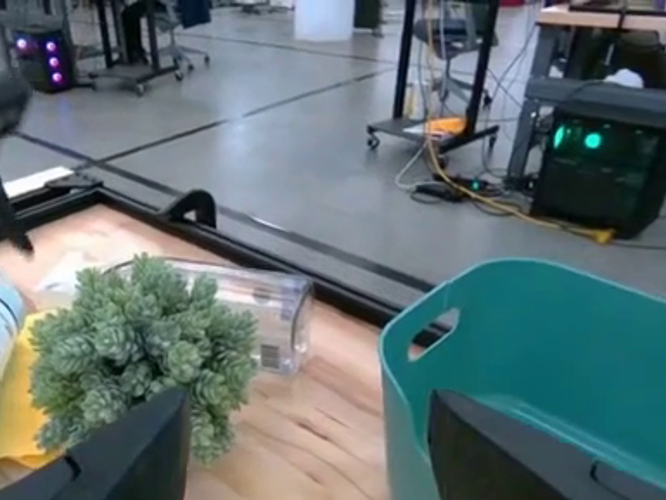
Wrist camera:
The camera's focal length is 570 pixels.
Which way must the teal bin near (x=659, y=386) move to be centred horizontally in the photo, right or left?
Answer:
Left
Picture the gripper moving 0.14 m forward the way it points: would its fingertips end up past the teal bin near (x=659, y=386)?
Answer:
No
